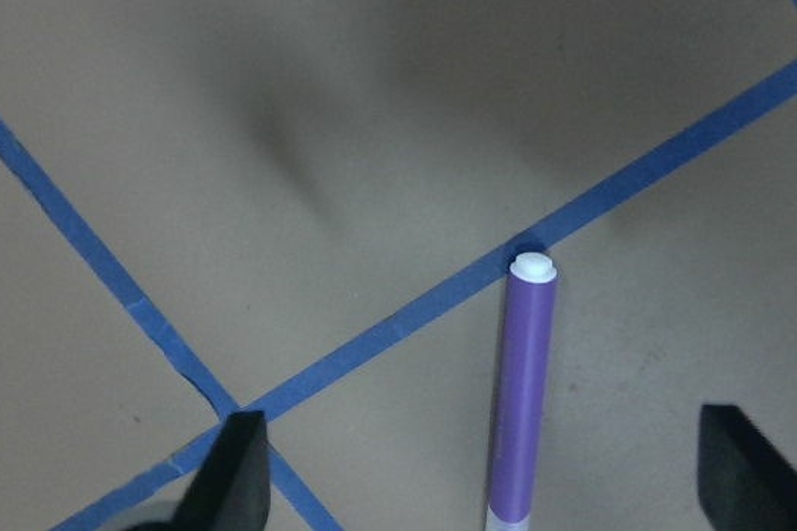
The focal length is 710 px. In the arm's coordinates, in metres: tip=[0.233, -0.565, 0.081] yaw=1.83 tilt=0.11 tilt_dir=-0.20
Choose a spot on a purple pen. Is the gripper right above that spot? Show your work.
Purple pen: at (533, 277)
Spot straight below the gripper: (473, 287)
Offset right in the picture: about 0.019 m
Offset up in the picture: about 0.007 m
Picture right, in the arm's axes = (cos(yaw), sin(yaw)) = (cos(1.83), sin(1.83)) = (-0.256, 0.967)
Picture up, in the arm's axes = (-sin(yaw), cos(yaw)) = (-0.967, -0.256)
Move = offset right * picture right + offset up * picture up = 0.019 * (-0.256, 0.967) + 0.007 * (-0.967, -0.256) = (-0.012, 0.017) m
Goal = tip + move = (0.233, -0.565) + (-0.012, 0.017) = (0.221, -0.548) m
Length of the move = sqrt((-0.012)^2 + 0.017^2) = 0.021 m
Lined up (within 0.02 m)? 0.021 >= 0.02, so no
